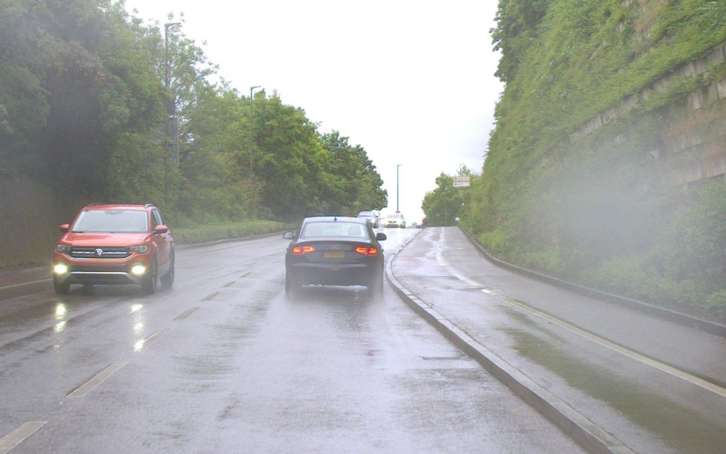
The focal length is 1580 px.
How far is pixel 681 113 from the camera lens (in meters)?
26.8

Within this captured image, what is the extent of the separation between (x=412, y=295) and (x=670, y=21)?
7732 millimetres

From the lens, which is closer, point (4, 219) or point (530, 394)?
point (530, 394)

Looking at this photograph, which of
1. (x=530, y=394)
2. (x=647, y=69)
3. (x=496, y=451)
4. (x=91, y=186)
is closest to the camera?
(x=496, y=451)

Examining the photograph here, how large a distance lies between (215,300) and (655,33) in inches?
466

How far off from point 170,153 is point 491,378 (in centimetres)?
3926

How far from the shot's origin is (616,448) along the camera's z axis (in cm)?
951

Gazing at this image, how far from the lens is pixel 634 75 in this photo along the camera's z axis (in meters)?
33.5

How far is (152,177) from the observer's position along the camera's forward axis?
173 ft

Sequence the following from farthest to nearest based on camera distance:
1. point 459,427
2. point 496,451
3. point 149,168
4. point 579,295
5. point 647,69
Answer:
1. point 149,168
2. point 647,69
3. point 579,295
4. point 459,427
5. point 496,451

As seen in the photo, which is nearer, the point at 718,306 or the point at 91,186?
the point at 718,306

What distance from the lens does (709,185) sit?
2372 centimetres

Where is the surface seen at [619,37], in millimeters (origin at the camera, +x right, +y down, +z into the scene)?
(6633, -4871, 40869)

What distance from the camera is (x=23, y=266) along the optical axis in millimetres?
34969

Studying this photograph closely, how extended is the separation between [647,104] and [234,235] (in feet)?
127

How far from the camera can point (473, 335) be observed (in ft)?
59.9

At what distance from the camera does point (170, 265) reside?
27908mm

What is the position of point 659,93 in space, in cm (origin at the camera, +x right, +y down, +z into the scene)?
(547, -244, 2921)

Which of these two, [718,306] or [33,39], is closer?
[718,306]

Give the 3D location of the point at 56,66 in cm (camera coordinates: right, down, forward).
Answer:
(-672, -351, 3448)

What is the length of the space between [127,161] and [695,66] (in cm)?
2317

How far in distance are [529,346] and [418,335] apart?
3.05 m

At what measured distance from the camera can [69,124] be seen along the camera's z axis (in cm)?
4140
